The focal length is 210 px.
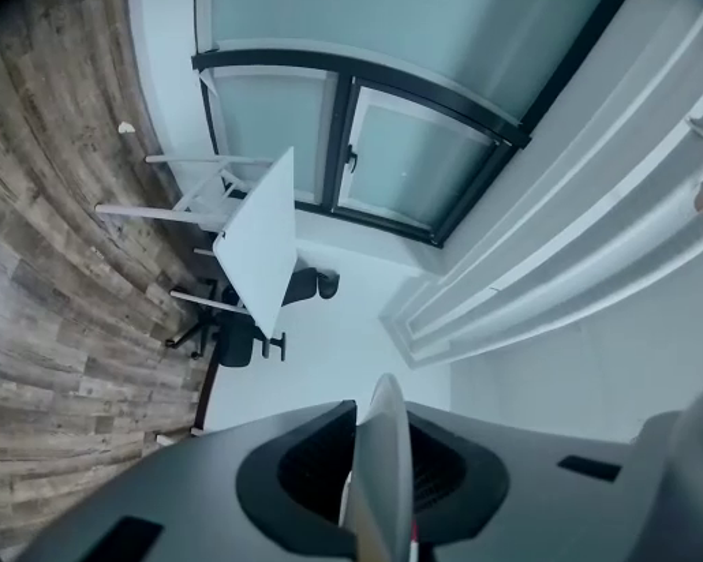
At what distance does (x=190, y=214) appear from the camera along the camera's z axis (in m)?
0.51

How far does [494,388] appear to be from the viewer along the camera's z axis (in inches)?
75.77

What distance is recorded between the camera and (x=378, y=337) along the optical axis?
1989 mm

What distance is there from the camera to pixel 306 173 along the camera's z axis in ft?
4.07

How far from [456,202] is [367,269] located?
747 millimetres

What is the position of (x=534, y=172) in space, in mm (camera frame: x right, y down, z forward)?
(790, -498, 664)

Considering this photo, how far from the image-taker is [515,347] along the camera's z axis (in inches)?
72.70

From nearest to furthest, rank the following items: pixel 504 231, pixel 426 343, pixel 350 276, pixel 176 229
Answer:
pixel 504 231 < pixel 176 229 < pixel 350 276 < pixel 426 343

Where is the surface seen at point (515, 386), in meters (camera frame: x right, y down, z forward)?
(1.763, 1.121, 1.668)

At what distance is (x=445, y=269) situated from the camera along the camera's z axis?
1.33 meters

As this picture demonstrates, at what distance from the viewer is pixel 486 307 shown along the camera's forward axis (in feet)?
3.61

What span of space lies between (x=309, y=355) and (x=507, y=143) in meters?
2.03

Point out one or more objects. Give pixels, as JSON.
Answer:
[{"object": "plate", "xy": [382, 472]}]

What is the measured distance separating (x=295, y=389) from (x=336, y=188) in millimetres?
1598

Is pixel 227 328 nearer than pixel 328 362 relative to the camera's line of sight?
Yes

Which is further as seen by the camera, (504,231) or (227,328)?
(227,328)

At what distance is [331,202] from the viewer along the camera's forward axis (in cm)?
133.3

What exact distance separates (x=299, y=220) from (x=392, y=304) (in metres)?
1.11
